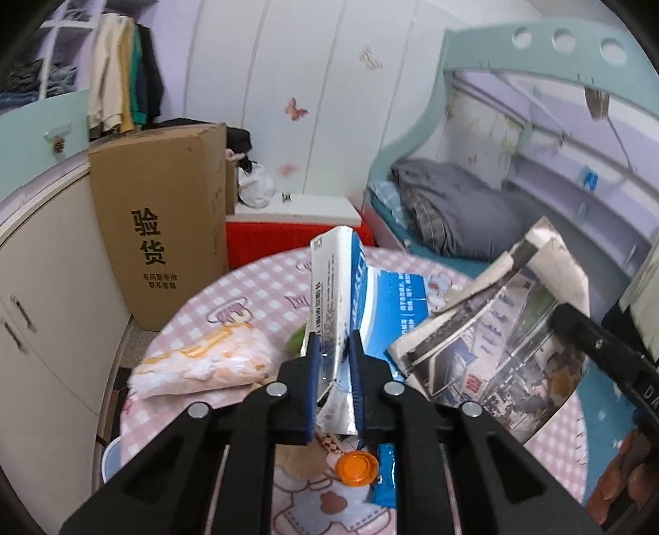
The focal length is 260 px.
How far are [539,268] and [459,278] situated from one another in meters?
0.302

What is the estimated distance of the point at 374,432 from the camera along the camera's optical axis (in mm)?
62

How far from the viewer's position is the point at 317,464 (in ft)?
0.491

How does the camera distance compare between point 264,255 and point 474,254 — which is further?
point 264,255

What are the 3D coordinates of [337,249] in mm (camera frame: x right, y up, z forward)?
(5, 10, 143)

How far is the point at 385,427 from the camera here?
2.44 inches

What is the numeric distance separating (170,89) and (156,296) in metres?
1.021

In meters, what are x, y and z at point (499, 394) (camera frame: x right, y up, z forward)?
(0.098, -0.073, 0.110)

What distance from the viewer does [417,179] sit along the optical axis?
1210 mm

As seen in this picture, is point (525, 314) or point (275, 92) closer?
point (525, 314)

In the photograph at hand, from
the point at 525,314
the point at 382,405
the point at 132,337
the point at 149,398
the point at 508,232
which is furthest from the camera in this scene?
the point at 508,232

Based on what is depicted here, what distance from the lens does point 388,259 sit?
16.07 inches

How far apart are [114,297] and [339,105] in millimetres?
1423

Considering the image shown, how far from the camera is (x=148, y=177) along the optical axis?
583 millimetres

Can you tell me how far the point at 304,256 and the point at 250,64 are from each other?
1.229 meters

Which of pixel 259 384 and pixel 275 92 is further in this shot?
pixel 275 92

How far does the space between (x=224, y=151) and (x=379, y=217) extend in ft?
2.795

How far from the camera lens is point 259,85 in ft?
3.394

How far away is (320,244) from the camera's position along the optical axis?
157mm

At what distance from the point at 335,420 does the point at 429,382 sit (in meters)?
0.057

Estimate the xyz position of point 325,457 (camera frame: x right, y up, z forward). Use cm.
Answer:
(-0.3, -14.2, 15.2)

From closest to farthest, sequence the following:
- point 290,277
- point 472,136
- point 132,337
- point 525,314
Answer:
point 525,314
point 290,277
point 132,337
point 472,136

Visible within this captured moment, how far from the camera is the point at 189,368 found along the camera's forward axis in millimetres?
157
